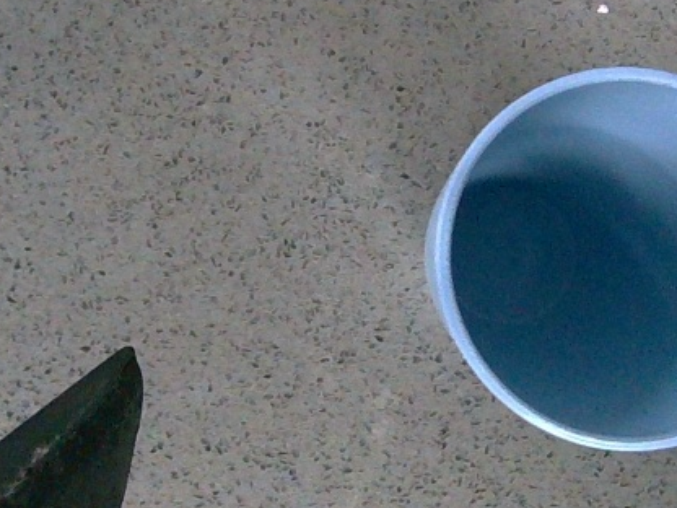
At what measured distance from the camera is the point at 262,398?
232 millimetres

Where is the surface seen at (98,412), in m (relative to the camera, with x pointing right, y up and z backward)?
(-0.031, -0.020, -0.084)

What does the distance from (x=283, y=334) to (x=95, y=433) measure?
14.9 centimetres

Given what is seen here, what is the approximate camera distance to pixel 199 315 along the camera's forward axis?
0.763 ft

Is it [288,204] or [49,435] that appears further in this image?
[288,204]

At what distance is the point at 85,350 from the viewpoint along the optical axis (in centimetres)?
23.2

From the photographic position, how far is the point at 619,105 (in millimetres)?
145

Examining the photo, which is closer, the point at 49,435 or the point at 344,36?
the point at 49,435

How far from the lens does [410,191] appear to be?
9.22 inches

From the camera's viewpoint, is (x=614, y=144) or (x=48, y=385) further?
(x=48, y=385)

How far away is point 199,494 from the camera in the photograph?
23.1cm

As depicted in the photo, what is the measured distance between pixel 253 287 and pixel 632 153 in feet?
0.430

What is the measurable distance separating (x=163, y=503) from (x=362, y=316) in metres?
0.096

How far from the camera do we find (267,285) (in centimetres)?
23.3

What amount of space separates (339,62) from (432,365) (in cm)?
11.5

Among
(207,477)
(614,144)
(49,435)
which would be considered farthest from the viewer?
(207,477)

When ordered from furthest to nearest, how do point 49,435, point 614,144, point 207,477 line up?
point 207,477, point 614,144, point 49,435

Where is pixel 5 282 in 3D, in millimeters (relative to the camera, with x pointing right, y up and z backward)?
(-119, -10, -233)

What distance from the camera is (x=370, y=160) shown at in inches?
9.25

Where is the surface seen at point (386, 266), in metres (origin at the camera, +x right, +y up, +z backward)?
(0.017, -0.004, -0.233)

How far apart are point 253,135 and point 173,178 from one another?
33mm

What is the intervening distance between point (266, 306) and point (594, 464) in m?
0.129

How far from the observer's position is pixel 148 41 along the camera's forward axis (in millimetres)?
236
